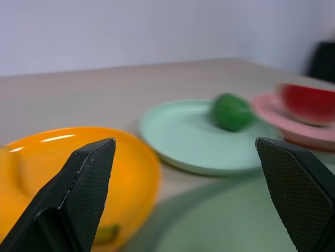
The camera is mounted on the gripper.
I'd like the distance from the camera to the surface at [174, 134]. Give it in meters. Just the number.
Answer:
0.322
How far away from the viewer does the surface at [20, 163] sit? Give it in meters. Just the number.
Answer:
0.241
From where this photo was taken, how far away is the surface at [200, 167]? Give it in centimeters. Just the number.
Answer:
23.1
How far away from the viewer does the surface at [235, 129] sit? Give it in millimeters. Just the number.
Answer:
322
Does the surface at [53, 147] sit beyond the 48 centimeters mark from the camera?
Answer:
no
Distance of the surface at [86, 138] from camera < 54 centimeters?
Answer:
yes
